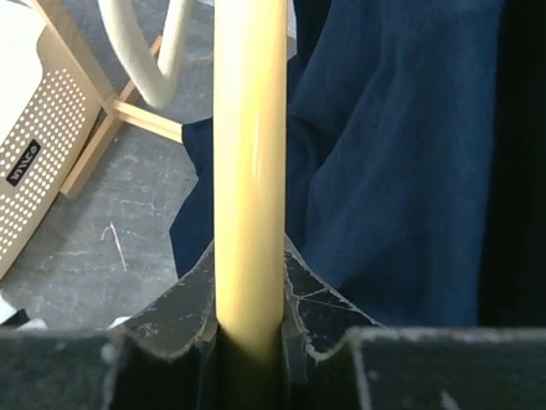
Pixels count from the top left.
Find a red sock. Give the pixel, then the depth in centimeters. I don't see a red sock.
Point to the navy shirt, then give the depth in centimeters. 407,139, 16.5 cm
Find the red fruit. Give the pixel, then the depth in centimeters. I can't spot any red fruit.
What's the z-distance of point 4,26 from the camera? 65.0 cm.
